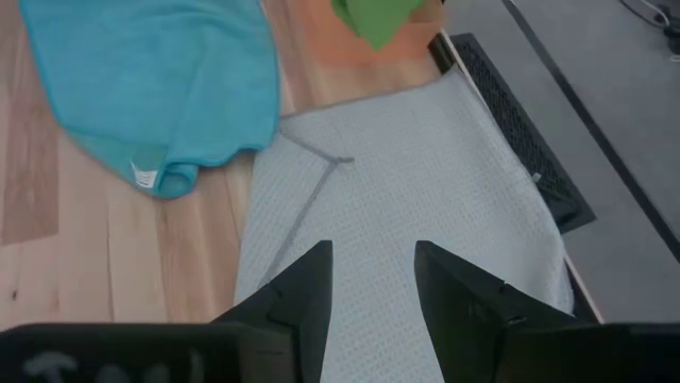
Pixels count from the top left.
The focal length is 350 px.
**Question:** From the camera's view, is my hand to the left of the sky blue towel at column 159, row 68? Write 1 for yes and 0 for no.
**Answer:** 0

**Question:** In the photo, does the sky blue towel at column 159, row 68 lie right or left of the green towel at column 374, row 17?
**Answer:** left

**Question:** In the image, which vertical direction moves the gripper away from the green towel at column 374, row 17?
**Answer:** down

